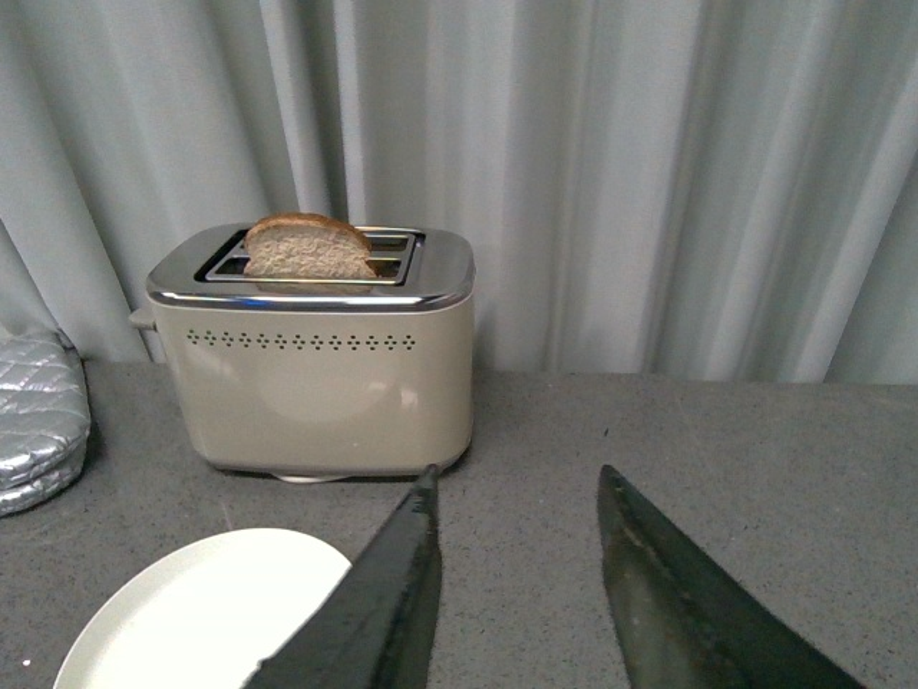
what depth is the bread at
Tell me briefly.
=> Estimated at 41.7cm.
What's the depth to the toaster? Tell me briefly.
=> Depth: 42.7cm.
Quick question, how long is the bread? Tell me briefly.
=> Roughly 9.3cm.
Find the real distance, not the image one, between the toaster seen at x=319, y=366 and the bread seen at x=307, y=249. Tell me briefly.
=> 8.7cm or so.
